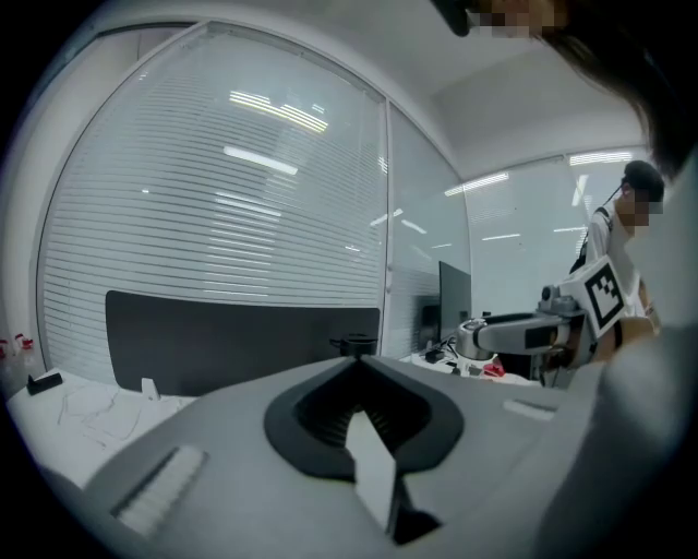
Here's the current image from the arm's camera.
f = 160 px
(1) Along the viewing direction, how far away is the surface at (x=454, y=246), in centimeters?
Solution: Along the camera's viewing axis, the surface at (x=454, y=246) is 118.6 centimeters out.
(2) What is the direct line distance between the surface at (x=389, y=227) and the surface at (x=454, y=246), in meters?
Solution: The estimated distance from the surface at (x=454, y=246) to the surface at (x=389, y=227) is 0.818 meters.
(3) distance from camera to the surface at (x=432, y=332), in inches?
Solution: The surface at (x=432, y=332) lies at roughly 33.5 inches from the camera.
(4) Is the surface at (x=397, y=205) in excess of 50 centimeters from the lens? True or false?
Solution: true
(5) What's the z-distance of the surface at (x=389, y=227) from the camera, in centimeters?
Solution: The range from the camera to the surface at (x=389, y=227) is 70.1 centimeters.
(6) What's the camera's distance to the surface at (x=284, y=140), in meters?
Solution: From the lens, the surface at (x=284, y=140) is about 0.446 meters away.
